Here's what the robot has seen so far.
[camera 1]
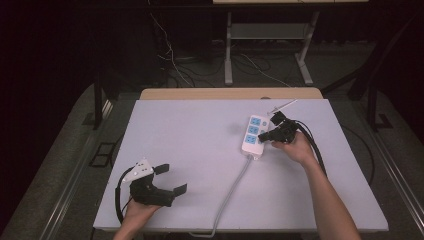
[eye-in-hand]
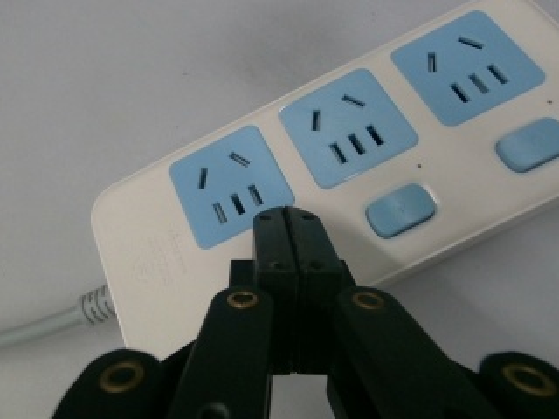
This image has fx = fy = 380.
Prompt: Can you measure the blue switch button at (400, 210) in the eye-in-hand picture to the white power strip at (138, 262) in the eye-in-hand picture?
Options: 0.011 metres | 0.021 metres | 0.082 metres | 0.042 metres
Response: 0.082 metres

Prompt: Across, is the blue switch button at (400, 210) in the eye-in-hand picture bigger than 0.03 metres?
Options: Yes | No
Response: No

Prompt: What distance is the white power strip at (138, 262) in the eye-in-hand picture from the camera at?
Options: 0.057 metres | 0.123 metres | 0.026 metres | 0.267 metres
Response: 0.123 metres

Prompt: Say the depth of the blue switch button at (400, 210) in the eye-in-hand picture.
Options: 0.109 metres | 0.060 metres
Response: 0.109 metres

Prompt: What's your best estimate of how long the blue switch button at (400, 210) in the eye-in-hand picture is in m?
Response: 0.019 metres

